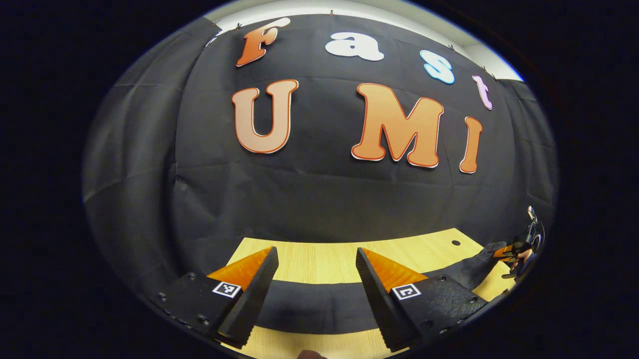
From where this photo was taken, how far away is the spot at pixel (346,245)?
63.5 cm.

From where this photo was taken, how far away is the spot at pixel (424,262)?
46.7 cm.

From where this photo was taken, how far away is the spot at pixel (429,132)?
43.7 cm.

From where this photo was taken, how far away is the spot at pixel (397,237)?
62.0 cm.

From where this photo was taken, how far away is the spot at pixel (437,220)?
55.0 cm.

